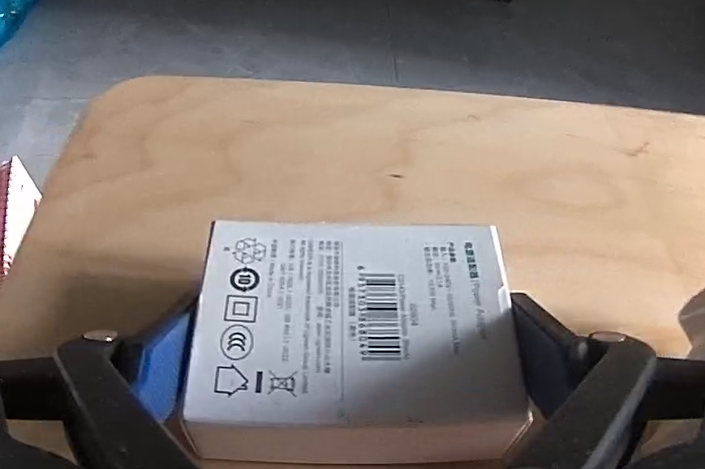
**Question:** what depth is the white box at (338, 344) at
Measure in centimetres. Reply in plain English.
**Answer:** From where the picture was taken, the white box at (338, 344) is about 12.6 centimeters away.

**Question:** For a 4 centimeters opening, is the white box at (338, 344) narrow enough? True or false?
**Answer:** False.

